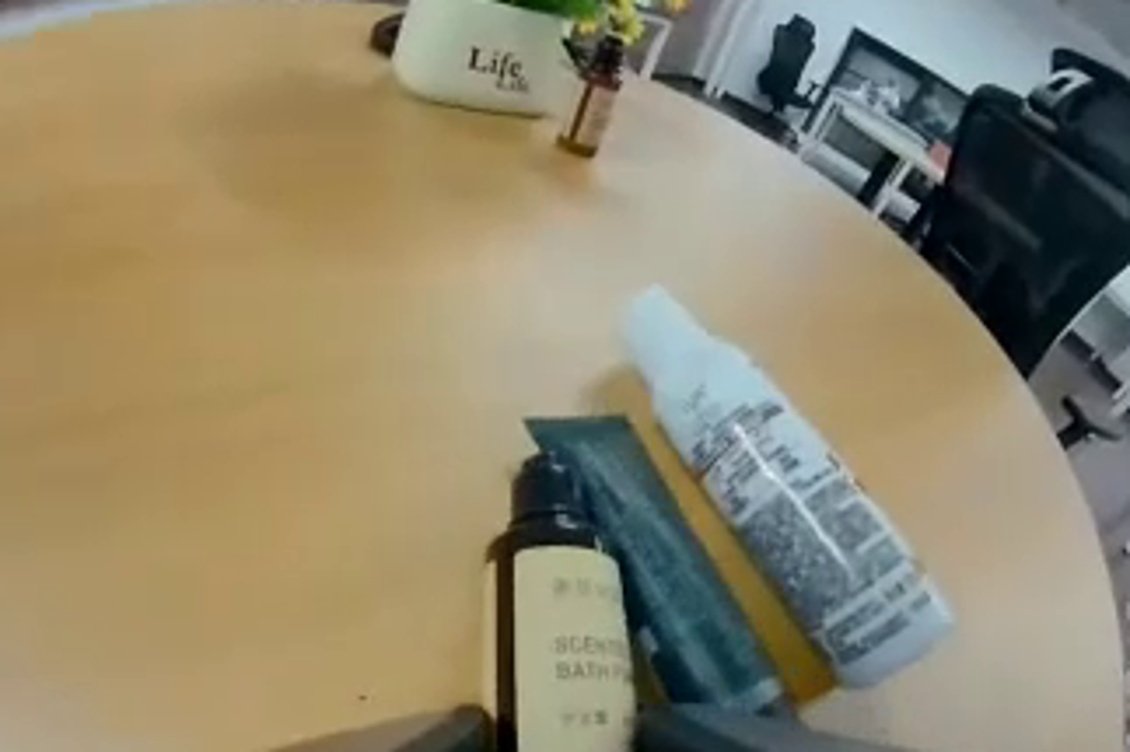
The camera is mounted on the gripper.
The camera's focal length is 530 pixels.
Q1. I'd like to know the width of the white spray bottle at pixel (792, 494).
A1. 38 millimeters

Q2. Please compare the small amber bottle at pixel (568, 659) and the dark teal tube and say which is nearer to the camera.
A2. the small amber bottle

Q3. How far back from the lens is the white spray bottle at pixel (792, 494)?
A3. 140 millimeters

